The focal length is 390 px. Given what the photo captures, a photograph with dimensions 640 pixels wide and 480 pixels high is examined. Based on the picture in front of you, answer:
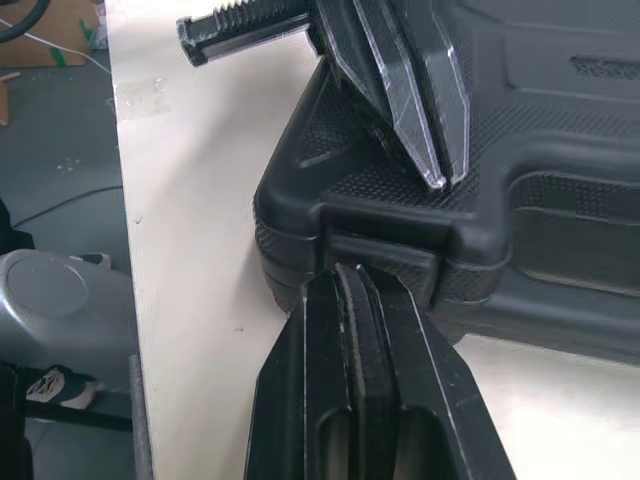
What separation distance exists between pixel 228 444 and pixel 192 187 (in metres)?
0.116

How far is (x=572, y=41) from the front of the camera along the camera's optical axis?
14.3 cm

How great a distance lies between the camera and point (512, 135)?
4.27 inches

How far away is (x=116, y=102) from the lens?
237 mm

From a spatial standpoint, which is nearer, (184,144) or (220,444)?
(220,444)

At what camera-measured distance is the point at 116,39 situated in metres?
0.294

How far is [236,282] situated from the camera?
0.153 m

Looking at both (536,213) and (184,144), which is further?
(184,144)

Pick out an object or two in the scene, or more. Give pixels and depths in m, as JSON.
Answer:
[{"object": "latch", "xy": [384, 249], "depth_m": 0.094}]

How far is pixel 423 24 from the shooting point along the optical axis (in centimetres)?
8.9

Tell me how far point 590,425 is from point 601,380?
1.5 cm

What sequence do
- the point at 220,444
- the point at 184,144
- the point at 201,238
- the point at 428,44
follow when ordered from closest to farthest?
the point at 428,44, the point at 220,444, the point at 201,238, the point at 184,144

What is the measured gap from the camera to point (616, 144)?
107 millimetres

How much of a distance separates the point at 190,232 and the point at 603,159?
0.150 metres

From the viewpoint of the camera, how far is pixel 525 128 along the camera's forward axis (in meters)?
0.110

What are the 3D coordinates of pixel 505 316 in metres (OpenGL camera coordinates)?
(0.047, -0.020, -0.097)

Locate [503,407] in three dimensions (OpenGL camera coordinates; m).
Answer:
(0.057, -0.053, -0.120)

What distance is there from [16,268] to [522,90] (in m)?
0.337
